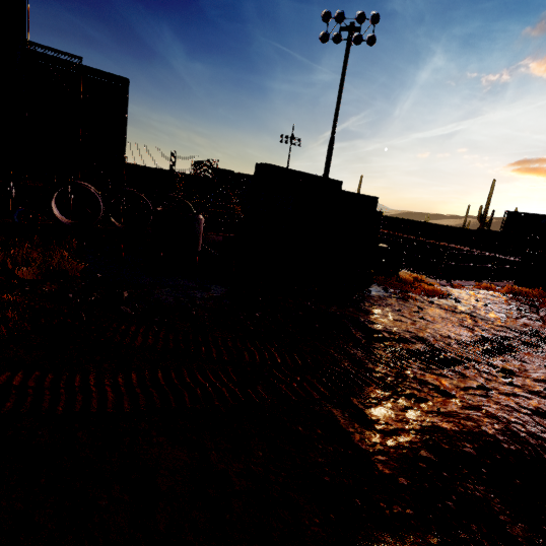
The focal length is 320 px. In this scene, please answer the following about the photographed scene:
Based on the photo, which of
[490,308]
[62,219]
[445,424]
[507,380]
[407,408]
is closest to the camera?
[445,424]

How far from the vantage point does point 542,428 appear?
359cm

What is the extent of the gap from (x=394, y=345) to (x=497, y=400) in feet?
5.89

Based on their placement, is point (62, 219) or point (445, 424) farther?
point (62, 219)

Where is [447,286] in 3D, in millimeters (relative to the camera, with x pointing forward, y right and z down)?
(12232, 6757, 530)

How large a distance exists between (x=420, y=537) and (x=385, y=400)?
69.7 inches

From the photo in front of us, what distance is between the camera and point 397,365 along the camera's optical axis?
490cm

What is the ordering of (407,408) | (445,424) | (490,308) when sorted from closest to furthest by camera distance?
1. (445,424)
2. (407,408)
3. (490,308)

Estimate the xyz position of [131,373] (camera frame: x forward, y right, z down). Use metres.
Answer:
(3.92, -1.65, 1.18)

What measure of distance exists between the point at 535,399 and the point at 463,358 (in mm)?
1248

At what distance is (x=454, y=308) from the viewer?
29.9 ft

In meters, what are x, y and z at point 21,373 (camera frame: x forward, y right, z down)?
(3.59, -2.64, 1.06)

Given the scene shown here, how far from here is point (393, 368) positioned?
15.8 ft

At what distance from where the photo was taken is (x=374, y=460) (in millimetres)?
2967

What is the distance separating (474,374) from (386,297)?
13.9ft

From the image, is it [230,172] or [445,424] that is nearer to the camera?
[445,424]

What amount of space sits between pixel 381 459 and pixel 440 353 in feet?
10.1

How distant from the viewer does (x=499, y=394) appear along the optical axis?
4.29m

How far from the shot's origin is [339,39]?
15.9m

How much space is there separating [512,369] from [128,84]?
40366mm

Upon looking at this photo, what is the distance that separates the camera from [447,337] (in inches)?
251

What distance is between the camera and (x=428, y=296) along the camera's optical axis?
387 inches

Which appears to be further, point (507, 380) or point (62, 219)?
point (62, 219)
